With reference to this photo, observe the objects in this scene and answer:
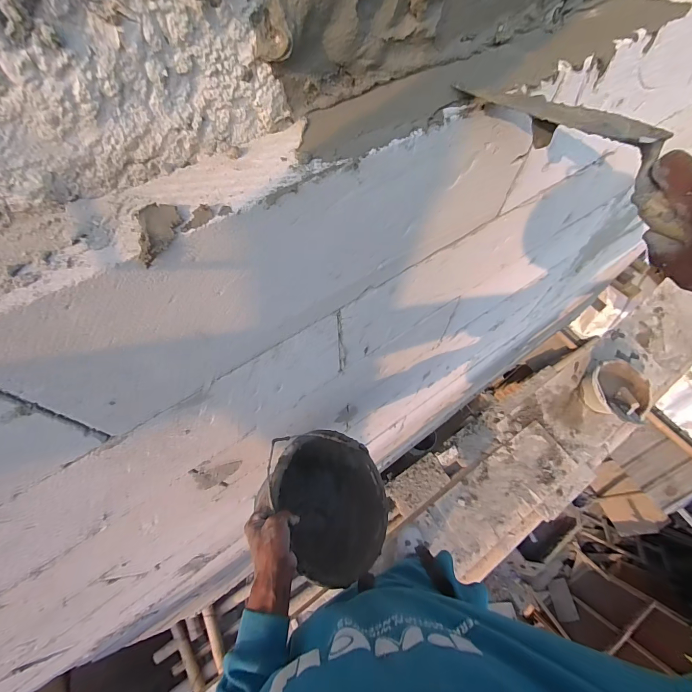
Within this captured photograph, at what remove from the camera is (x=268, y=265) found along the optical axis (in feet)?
1.058

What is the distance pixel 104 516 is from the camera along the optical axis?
479 mm

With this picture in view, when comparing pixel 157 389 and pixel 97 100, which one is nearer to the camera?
pixel 97 100

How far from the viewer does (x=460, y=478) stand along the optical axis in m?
1.371

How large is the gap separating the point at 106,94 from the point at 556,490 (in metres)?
1.646

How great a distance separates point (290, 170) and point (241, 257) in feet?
0.270

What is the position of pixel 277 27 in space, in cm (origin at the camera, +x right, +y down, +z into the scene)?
(-5.0, -23.0, 24.7)

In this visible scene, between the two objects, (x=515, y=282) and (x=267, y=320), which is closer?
(x=267, y=320)

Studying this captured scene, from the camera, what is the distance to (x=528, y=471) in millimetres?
1374

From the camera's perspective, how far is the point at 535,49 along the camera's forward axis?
1.222ft

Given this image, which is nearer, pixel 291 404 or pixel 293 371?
pixel 293 371

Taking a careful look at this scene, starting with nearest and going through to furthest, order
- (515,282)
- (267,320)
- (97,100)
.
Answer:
1. (97,100)
2. (267,320)
3. (515,282)

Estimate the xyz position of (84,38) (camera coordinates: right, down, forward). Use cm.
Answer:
(-15.7, -18.6, 20.6)

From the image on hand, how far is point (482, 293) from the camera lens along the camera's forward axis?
2.560 feet

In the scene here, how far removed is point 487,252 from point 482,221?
0.109m

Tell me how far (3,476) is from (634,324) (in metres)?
2.132

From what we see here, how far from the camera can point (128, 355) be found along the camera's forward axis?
0.988 feet

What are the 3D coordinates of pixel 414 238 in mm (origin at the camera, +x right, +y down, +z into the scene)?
(86, -135, 429)

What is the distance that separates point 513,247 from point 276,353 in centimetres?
53.3

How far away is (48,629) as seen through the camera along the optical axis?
26.62 inches

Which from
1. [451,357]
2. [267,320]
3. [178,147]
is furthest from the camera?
[451,357]

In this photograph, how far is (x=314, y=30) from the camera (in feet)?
0.880

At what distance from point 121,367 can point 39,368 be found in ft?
0.186
